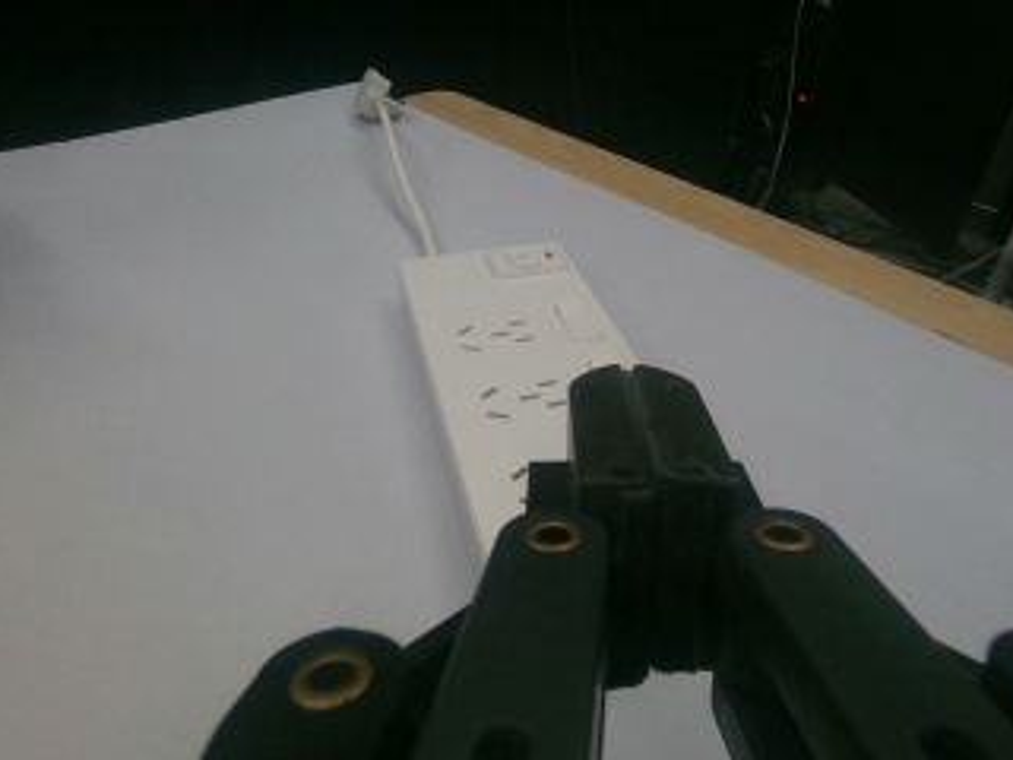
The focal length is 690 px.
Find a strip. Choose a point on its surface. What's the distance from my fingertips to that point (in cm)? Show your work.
Where the fingertips would meet: at (607, 419), depth ≈ 11.2 cm
Strip: at (517, 381), depth ≈ 27.3 cm
Forward = object depth - fingertip depth = 27.3 - 11.2 = 16.1 cm
Right of the fingertips ≈ -2.3 cm
Down from the fingertips ≈ -0.6 cm
Straight-line distance = √(forward² + right² + down²) = √(16.1² + (-2.3)² + (-0.6)²) = 16.3 cm
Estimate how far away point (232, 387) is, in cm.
29.8
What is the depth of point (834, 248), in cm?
46.8
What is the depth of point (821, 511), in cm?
25.9
